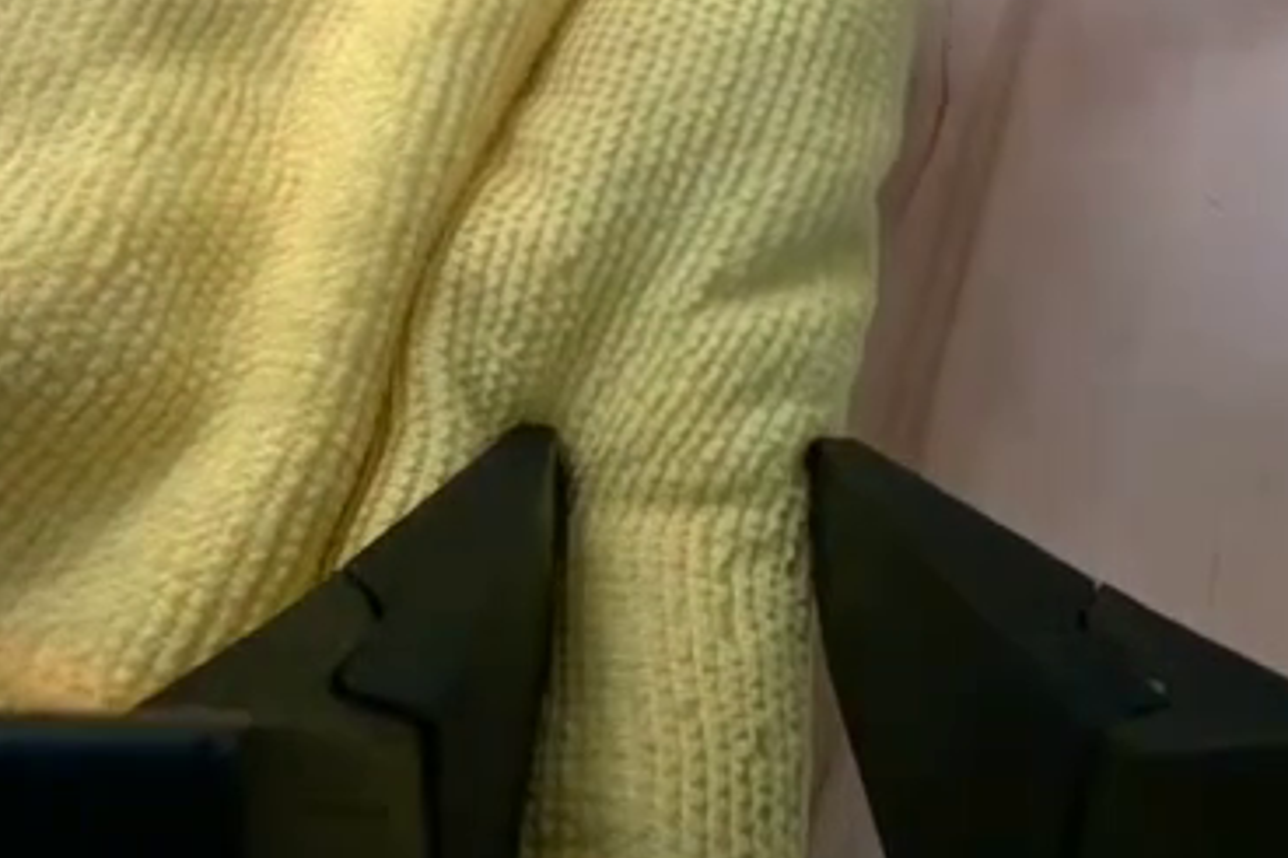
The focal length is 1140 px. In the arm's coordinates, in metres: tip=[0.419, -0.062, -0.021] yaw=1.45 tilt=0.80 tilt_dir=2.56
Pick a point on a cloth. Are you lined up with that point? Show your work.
Cloth: pixel (183, 61)
Where the gripper would land if lowered straight down: (698, 496)
Offset right in the picture ≈ -0.051 m
Offset up in the picture ≈ 0.042 m
Picture right, in the arm's axes = (cos(yaw), sin(yaw)) = (cos(1.45), sin(1.45)) = (0.121, 0.993)
Picture up, in the arm's axes = (-sin(yaw), cos(yaw)) = (-0.993, 0.121)
Move = offset right × picture right + offset up × picture up = -0.051 × (0.121, 0.993) + 0.042 × (-0.993, 0.121) = (-0.048, -0.046) m
Target = tip + move = (0.419, -0.062) + (-0.048, -0.046) = (0.371, -0.108) m
Length of the move = √((-0.048)² + (-0.046)²) = 0.066 m
Lined up (within 0.02 m)? 0.066 ≥ 0.02, so no
